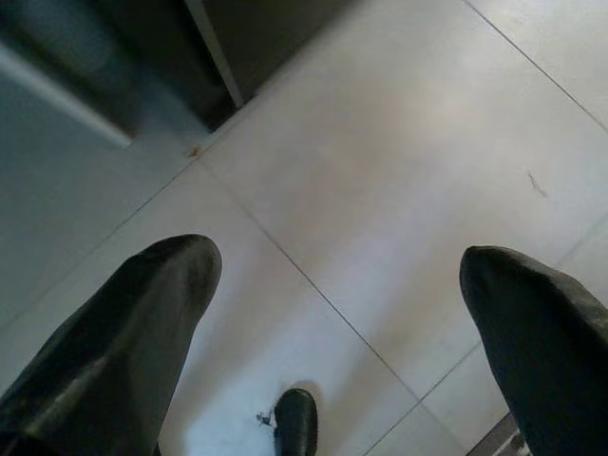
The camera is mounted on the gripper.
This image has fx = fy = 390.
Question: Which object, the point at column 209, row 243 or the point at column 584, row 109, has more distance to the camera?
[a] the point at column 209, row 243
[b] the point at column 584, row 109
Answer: b

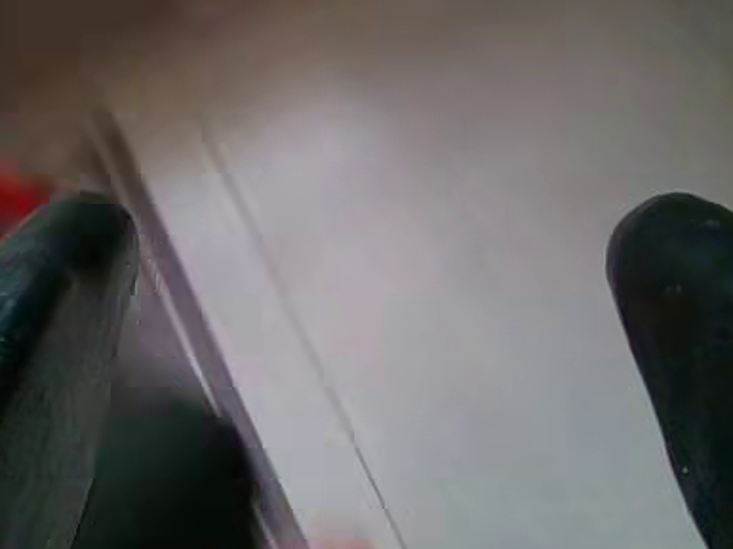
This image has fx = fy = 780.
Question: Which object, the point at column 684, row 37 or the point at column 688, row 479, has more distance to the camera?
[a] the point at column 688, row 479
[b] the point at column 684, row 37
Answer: b

